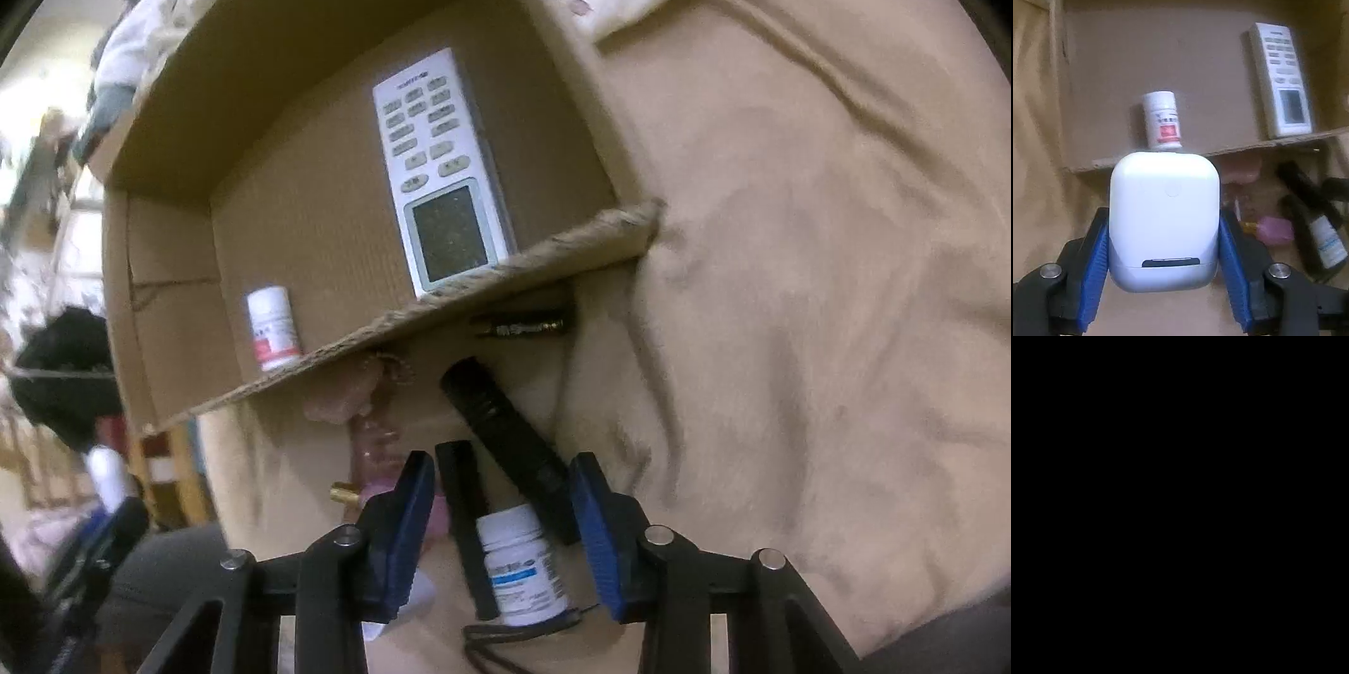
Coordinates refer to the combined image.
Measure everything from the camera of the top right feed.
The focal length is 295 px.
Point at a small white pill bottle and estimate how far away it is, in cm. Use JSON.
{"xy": [1162, 121], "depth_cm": 23.5}
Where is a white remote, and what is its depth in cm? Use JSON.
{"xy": [1282, 82], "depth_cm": 27.7}
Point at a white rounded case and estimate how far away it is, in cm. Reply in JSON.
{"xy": [1165, 222], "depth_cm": 10.1}
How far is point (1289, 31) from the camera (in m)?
0.318
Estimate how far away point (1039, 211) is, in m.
0.216
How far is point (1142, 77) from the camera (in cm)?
26.2
